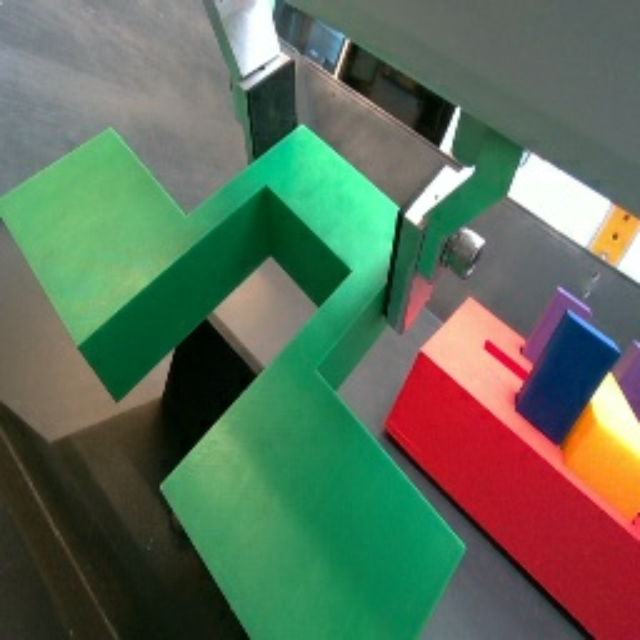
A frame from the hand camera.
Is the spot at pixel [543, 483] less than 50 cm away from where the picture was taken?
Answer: Yes
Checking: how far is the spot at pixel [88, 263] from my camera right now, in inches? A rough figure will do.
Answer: 5 in
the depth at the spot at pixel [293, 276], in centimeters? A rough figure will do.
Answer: 15 cm
